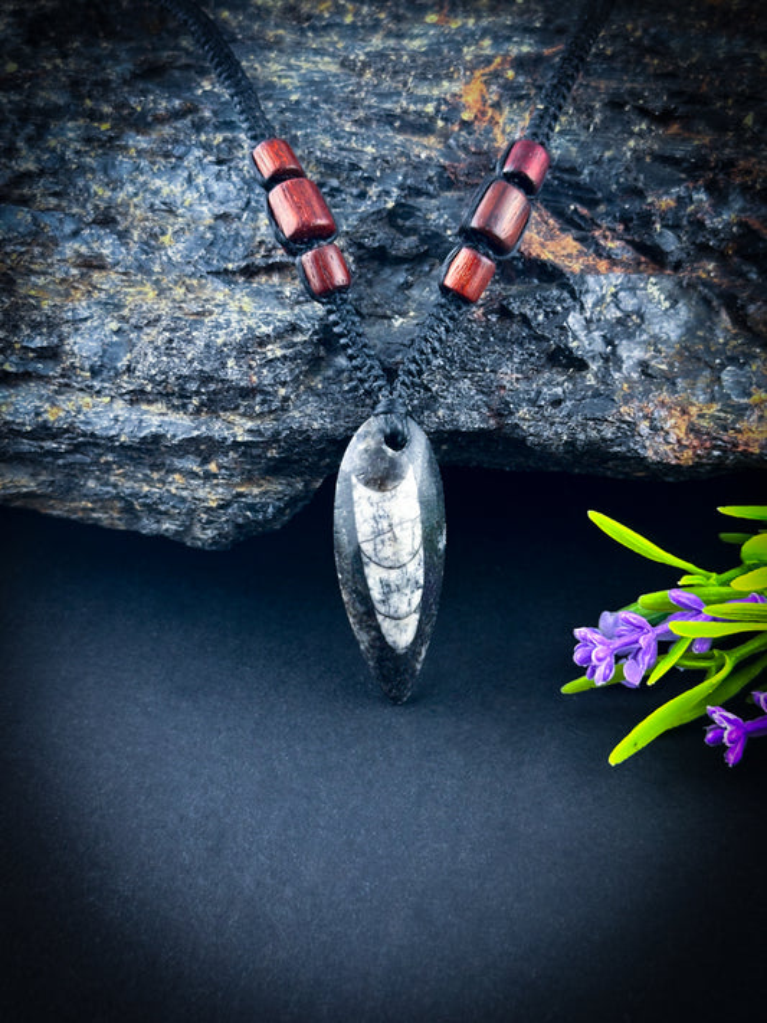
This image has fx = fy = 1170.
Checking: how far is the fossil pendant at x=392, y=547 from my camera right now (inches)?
7.3 inches.
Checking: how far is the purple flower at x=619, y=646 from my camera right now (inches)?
7.2 inches.
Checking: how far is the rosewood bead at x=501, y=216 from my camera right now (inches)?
7.4 inches.
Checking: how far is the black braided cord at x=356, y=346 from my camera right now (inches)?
7.6 inches.
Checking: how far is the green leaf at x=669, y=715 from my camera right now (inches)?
7.0 inches.
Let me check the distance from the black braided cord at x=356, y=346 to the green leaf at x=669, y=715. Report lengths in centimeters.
7.8 centimeters.
